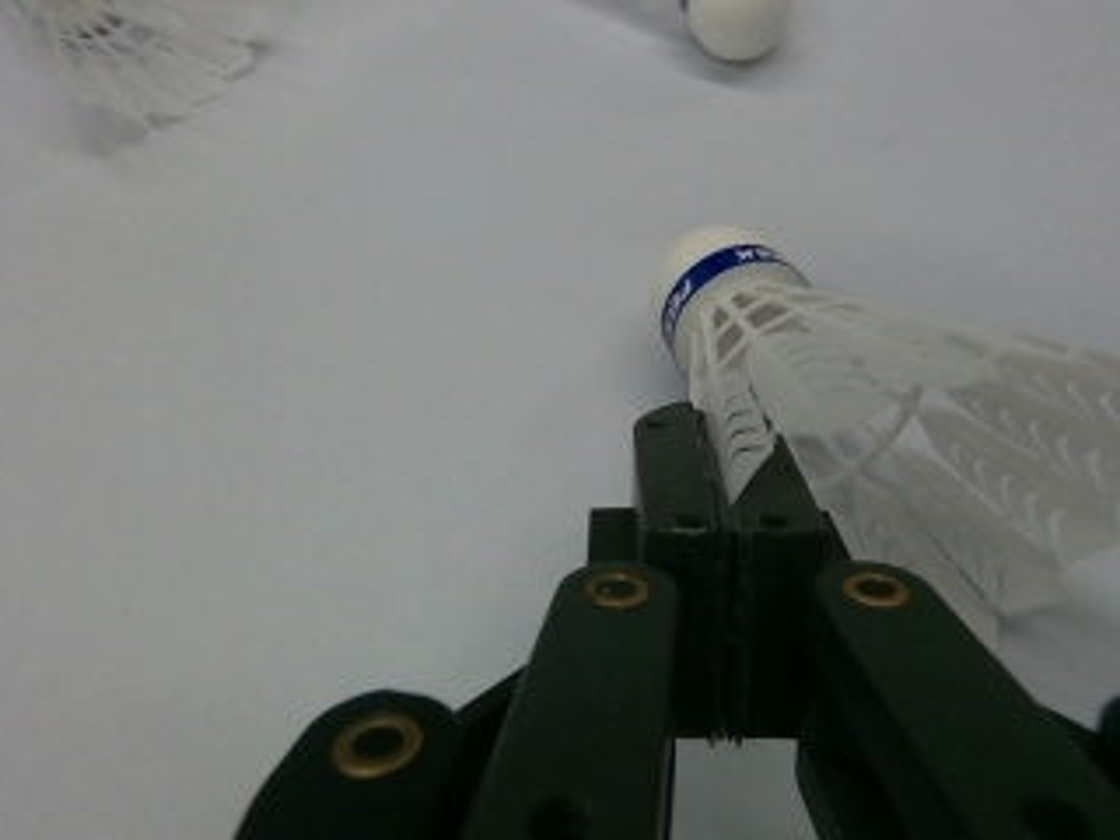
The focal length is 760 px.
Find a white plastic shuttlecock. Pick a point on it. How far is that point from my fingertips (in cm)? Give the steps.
Where the fingertips would meet: pixel (692, 463), depth ≈ 11.2 cm
White plastic shuttlecock: pixel (964, 432), depth ≈ 10.4 cm
Forward = object depth - fingertip depth = 10.4 - 11.2 = -0.8 cm
Right of the fingertips ≈ 3.7 cm
Down from the fingertips ≈ -0.5 cm
Straight-line distance = sqrt(forward^2 + right^2 + down^2) = sqrt((-0.8)^2 + 3.7^2 + (-0.5)^2) = 3.8 cm
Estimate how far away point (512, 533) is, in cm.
13.3
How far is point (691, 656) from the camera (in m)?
0.078
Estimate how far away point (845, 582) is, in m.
0.071
